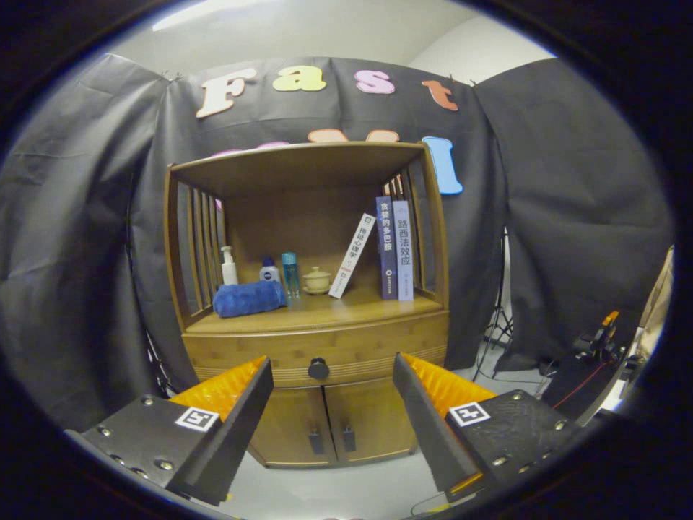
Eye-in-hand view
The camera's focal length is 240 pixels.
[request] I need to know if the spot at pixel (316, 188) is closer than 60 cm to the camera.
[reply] nope
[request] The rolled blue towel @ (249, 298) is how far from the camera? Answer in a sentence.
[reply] From the viewpoint of this photo, the rolled blue towel @ (249, 298) is 50.3 cm away.
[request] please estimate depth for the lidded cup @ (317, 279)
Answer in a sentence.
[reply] From the lens, the lidded cup @ (317, 279) is about 66.9 cm away.
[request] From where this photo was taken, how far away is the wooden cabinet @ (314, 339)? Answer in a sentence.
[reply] The range from the camera to the wooden cabinet @ (314, 339) is 40.9 cm.
